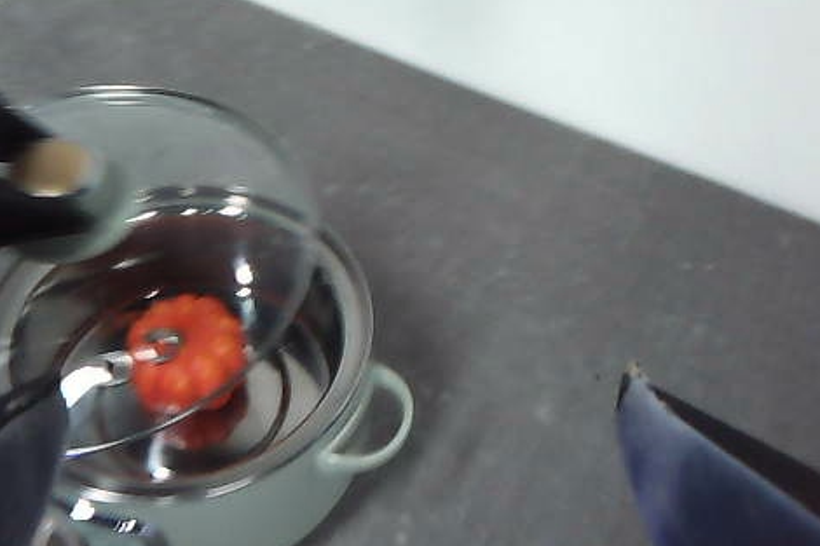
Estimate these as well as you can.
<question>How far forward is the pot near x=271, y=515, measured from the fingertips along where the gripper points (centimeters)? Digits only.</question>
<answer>24.7</answer>
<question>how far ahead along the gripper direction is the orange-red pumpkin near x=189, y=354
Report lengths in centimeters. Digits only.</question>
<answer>32.7</answer>
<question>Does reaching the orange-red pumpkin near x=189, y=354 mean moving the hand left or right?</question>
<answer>left</answer>
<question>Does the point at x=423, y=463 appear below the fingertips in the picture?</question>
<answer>yes</answer>
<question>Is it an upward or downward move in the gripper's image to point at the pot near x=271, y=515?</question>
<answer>down</answer>
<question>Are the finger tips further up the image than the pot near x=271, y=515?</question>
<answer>yes</answer>
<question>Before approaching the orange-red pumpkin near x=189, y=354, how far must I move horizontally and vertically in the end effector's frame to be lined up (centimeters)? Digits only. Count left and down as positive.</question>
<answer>[+9.9, +17.7]</answer>
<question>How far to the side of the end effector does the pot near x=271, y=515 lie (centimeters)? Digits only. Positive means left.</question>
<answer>+4.2</answer>
